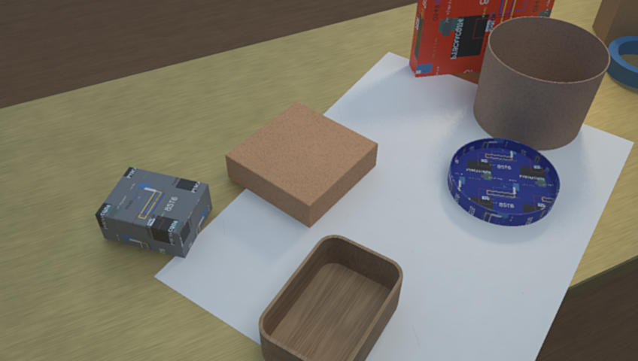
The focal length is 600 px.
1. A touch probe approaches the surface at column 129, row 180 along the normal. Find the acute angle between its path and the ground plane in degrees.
about 90 deg
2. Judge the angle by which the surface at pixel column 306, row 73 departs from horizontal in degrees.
about 0 deg
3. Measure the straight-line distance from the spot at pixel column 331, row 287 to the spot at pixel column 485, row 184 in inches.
about 9.1 inches
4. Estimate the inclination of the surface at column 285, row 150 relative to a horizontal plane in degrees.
about 0 deg
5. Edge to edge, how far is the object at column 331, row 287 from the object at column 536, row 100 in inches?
about 10.7 inches
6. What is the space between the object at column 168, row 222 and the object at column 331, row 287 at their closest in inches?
about 4.9 inches
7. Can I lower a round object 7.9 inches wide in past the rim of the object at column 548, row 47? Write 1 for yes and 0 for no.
0
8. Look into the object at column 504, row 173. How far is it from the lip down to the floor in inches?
about 0.6 inches
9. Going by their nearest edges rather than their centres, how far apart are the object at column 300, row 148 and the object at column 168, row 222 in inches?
about 1.8 inches
